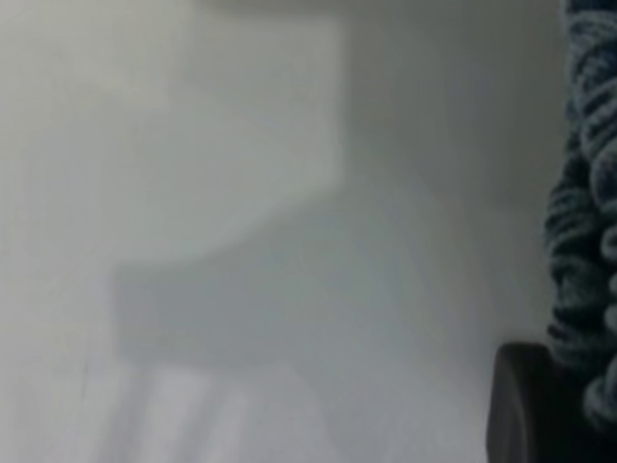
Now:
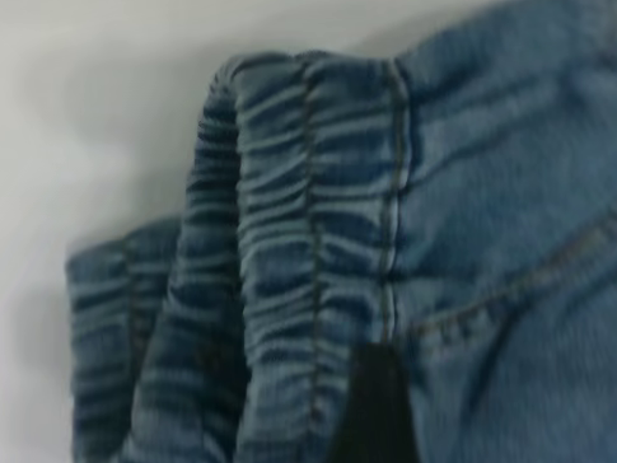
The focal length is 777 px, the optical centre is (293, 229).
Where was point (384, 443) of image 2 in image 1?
on the gripper
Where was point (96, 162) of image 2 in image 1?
out of view
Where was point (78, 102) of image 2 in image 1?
out of view
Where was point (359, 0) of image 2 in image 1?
out of view
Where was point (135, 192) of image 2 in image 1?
out of view
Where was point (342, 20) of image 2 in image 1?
out of view
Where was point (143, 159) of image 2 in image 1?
out of view
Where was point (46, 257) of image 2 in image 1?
out of view
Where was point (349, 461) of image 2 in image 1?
on the gripper
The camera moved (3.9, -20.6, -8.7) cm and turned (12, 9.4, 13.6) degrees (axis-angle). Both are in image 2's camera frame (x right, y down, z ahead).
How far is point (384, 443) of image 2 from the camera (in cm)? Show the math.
In image 1: it moves with the camera, so can't triangulate
Depth ≈ 9.5 cm
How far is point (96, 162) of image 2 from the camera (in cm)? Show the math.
In image 1: out of view, so can't triangulate
Depth ≈ 23.5 cm
